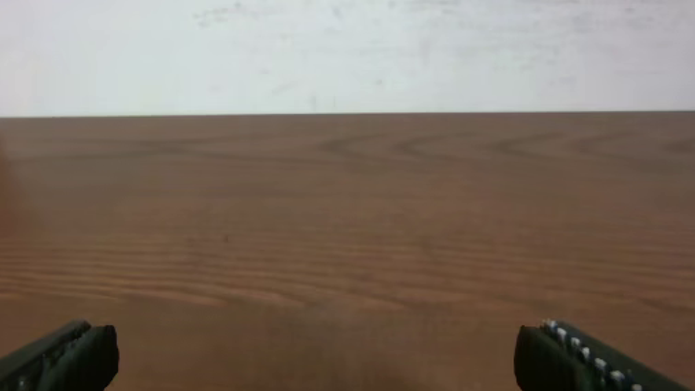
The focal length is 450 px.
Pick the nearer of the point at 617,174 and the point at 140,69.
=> It's the point at 617,174.
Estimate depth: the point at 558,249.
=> Looks like 0.379 m.
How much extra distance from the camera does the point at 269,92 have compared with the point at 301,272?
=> 0.245 m, approximately.
